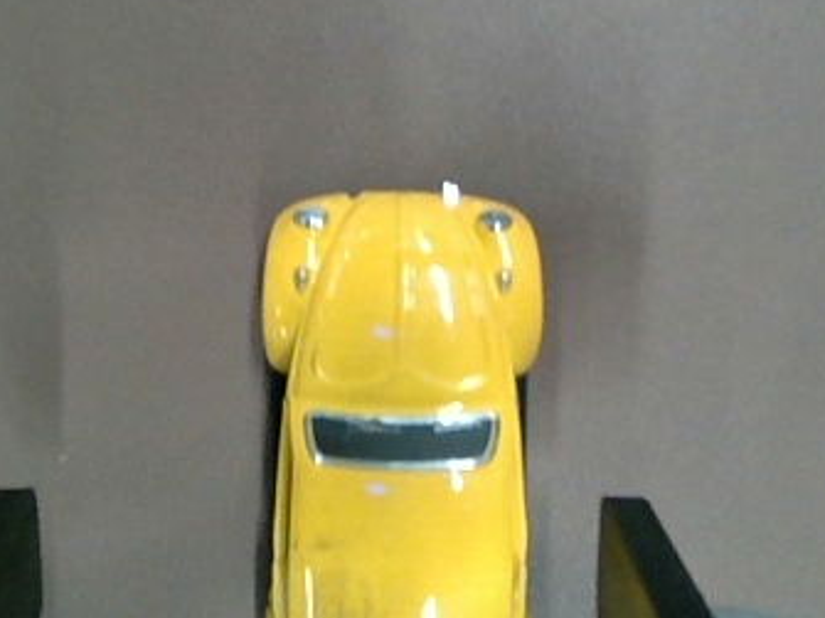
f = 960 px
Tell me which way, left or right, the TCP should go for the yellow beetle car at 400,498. Right
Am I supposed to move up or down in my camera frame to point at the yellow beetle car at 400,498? Up
